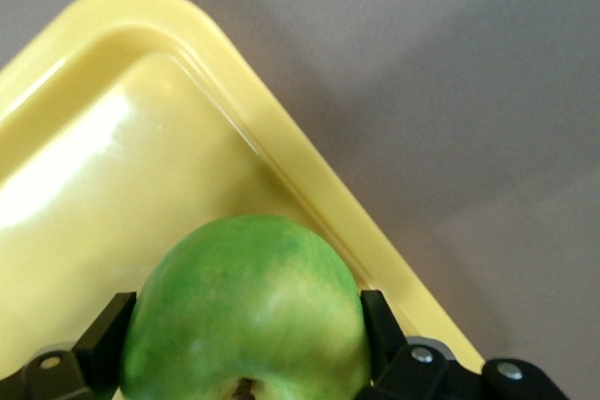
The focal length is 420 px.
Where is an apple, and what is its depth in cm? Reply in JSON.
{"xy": [248, 311], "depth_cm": 11.1}
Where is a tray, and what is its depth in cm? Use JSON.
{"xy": [128, 129], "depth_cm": 17.4}
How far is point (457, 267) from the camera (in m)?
0.202
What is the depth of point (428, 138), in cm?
18.2
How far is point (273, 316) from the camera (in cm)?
11.1
